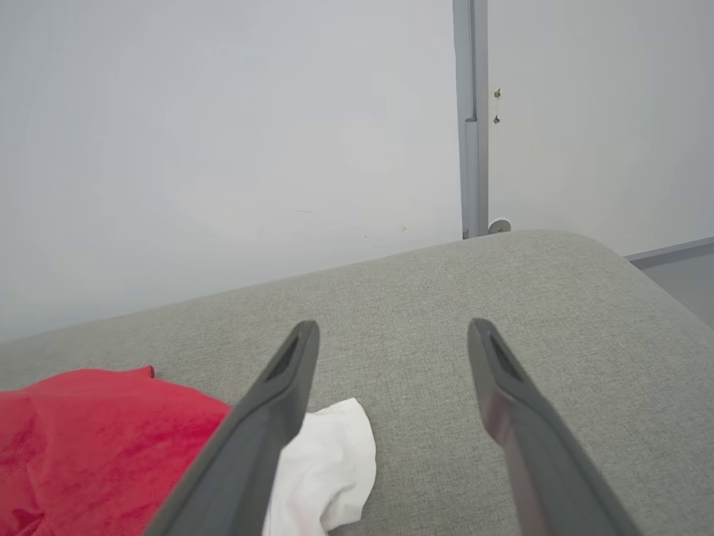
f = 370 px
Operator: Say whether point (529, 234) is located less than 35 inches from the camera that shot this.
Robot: yes
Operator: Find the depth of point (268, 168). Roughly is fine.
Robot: approximately 53 centimetres
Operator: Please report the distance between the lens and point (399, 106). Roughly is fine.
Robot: approximately 51 centimetres
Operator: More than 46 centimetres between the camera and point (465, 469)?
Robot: no
